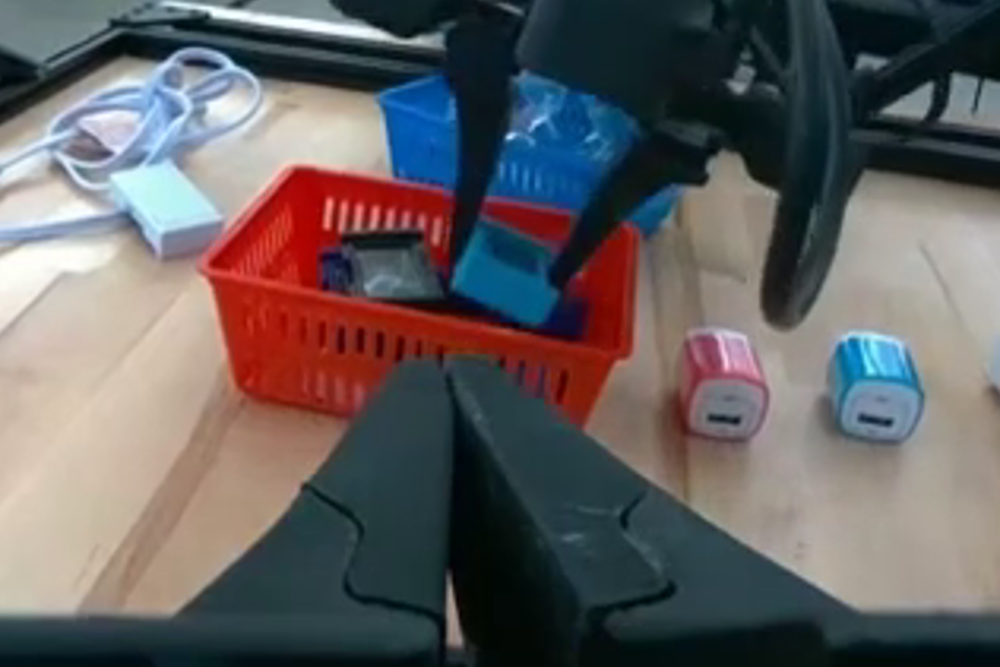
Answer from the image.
Operator: If something struck the blue block @ (875, 390) on its left as seen in the photo, would the blue block @ (875, 390) move toward the edge or the middle of the frame?
Robot: the edge
Operator: To shove the blue block @ (875, 390) toward the middle of the image, which side of it do you press on, left or right?
Robot: right
Operator: Which side of the pink block @ (719, 384) do I nudge, left or right, so it ends up closer to the middle of the image?
Robot: right
